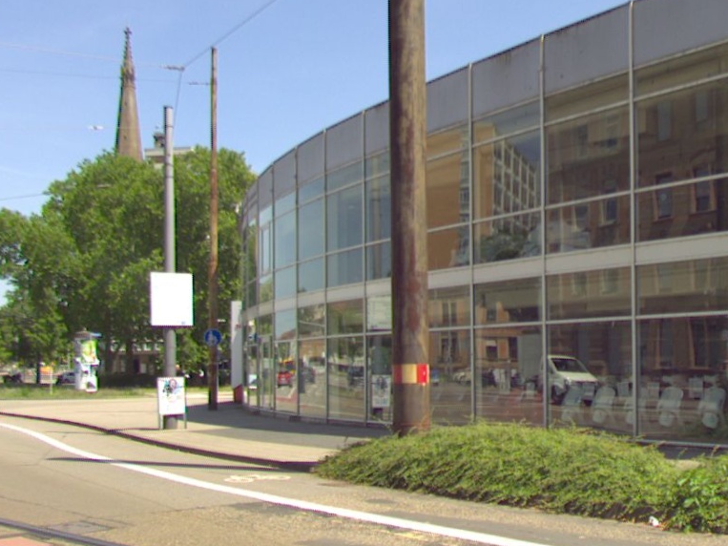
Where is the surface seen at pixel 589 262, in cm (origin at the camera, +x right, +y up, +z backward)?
(380, 17, -1575)

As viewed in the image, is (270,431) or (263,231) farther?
(263,231)

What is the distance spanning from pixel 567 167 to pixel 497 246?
2347mm

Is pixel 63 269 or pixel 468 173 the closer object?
pixel 468 173

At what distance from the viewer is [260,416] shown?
28.8 metres

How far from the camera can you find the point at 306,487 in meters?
12.8

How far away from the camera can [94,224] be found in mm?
81888

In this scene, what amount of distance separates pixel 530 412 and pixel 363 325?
535 cm

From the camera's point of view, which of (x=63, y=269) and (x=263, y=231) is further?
(x=63, y=269)

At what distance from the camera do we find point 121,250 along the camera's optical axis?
8209 cm

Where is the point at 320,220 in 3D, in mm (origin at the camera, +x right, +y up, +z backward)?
(-1112, 1366, -26022)

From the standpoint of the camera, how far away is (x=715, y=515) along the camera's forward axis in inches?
319

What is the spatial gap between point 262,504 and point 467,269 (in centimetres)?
859

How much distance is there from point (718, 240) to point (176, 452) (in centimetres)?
1098

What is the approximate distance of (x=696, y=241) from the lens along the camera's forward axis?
14.0m

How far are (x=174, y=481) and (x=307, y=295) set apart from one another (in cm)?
1223

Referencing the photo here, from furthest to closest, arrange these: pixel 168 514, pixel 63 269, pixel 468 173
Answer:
pixel 63 269
pixel 468 173
pixel 168 514

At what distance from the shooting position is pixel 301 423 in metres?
24.8

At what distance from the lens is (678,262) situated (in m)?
14.3

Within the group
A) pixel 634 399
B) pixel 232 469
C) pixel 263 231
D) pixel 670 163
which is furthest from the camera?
pixel 263 231

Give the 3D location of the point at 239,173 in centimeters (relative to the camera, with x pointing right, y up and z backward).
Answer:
(-978, 776, -7935)

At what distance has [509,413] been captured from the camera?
60.2 feet

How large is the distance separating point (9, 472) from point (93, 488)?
3.05 m
